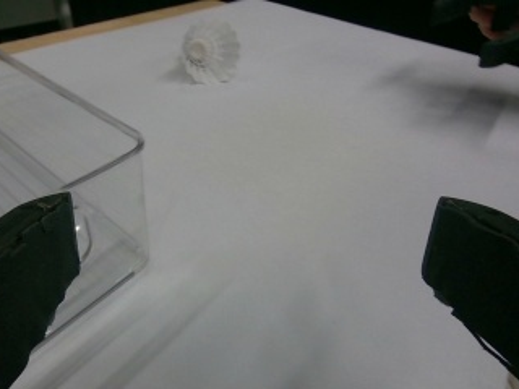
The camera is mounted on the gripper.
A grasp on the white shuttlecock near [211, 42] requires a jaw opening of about 5.6 cm.
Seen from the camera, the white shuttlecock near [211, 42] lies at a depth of 35.6 cm.
